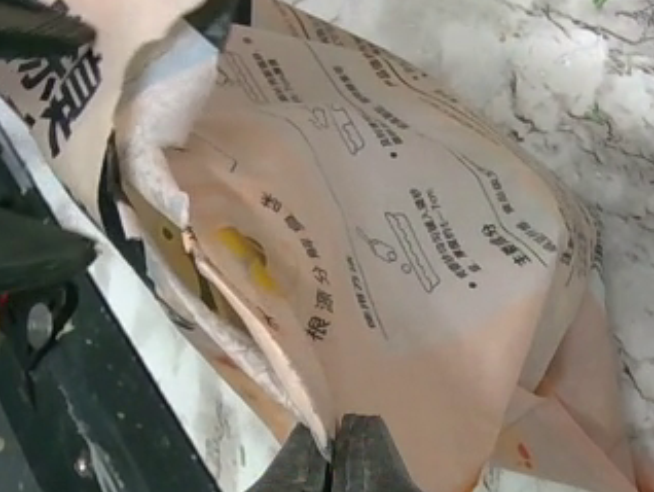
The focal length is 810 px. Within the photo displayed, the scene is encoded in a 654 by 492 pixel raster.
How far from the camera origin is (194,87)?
175 mm

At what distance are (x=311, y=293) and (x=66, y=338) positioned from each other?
1.266ft

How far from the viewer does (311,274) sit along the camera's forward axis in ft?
0.585

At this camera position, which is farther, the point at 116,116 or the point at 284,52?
the point at 284,52

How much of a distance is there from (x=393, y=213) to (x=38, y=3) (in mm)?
97

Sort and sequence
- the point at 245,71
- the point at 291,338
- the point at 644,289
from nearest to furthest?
1. the point at 291,338
2. the point at 245,71
3. the point at 644,289

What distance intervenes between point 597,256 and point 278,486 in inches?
8.29

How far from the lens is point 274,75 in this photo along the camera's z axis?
0.720ft

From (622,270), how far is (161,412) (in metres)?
0.271

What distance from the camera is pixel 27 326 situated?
55.0 cm

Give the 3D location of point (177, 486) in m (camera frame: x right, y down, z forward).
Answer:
(-0.080, 0.129, 0.430)

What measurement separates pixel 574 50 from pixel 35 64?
19.6 centimetres

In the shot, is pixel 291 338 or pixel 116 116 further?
pixel 116 116

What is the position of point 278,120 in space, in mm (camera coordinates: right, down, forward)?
(-12, -31, 208)

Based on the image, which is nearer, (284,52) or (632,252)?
(284,52)

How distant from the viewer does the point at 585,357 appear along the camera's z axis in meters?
0.248

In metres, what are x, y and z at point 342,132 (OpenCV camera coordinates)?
(0.004, -0.029, 0.217)

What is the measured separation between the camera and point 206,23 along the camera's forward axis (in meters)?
0.177

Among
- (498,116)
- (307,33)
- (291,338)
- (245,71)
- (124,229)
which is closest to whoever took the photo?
(291,338)

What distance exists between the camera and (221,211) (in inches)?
6.81

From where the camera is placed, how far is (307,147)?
8.12 inches

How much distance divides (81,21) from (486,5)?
0.638 feet

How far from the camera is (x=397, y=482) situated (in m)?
0.103
